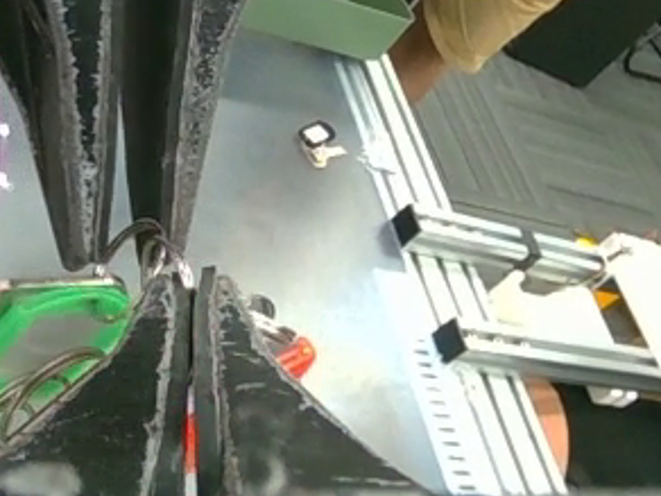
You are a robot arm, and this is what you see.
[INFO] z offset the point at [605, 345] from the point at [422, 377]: 14.6 centimetres
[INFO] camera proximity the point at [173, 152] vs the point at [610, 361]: the point at [173, 152]
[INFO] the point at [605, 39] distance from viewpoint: 334.4 centimetres
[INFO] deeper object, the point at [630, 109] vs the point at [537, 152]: the point at [630, 109]
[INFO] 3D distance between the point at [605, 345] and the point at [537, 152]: 209.2 centimetres
